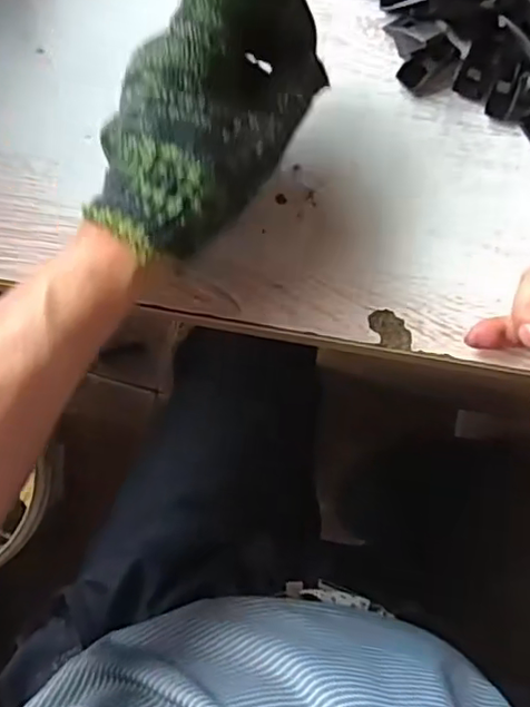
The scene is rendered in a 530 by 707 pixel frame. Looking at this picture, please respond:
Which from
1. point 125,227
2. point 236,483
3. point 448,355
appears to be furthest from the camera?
point 236,483

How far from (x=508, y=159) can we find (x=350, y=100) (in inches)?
3.88

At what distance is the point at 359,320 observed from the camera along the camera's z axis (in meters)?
0.383

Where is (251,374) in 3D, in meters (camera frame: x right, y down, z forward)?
(-0.014, 0.019, 0.621)

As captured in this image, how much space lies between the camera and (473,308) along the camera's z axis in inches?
15.13

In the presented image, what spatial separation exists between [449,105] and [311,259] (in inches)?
4.96

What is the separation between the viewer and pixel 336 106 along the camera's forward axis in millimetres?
402

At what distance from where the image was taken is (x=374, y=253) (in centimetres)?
39.2

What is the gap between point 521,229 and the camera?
390mm

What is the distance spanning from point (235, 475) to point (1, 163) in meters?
0.327

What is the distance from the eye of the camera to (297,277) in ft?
1.265

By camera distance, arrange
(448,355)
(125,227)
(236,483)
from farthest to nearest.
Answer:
(236,483) > (448,355) > (125,227)

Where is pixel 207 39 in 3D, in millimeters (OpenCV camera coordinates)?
(-26, -140, 293)

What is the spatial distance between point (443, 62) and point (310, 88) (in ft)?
0.367

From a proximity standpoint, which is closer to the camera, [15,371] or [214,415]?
[15,371]

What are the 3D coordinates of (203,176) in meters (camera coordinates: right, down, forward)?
(-0.029, -0.081, 0.303)

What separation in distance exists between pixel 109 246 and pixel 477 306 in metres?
0.207

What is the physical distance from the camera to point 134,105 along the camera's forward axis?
308mm

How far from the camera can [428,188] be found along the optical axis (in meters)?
0.398

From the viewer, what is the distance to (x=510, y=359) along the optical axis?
0.381 metres

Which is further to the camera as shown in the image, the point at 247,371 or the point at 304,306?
the point at 247,371

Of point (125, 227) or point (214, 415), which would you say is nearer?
point (125, 227)

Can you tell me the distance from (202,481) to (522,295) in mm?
320
